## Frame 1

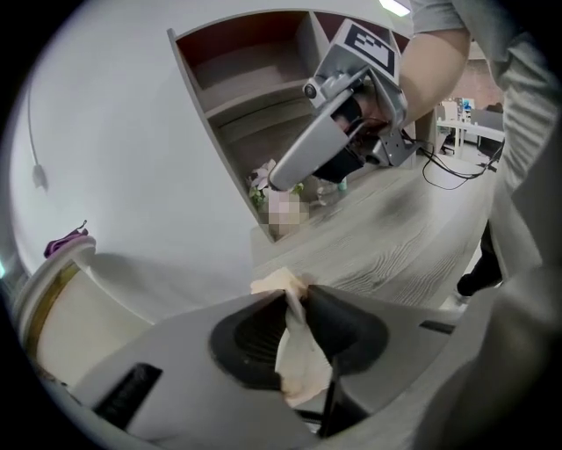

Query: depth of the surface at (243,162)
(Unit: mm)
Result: About 332mm.
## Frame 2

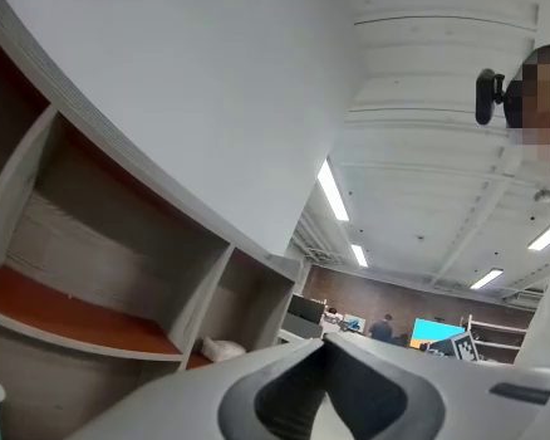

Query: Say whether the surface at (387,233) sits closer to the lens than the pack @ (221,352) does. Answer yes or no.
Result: No.
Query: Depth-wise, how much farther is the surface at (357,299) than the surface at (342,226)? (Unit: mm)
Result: About 991mm.
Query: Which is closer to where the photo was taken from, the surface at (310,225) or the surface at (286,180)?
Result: The surface at (286,180).
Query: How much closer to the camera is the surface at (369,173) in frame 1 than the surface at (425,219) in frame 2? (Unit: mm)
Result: 1647mm.
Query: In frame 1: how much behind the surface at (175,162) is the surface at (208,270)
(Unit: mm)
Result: About 197mm.
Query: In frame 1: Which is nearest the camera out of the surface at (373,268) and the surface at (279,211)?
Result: The surface at (373,268).
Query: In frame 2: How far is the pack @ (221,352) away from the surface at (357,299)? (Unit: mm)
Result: About 4692mm.
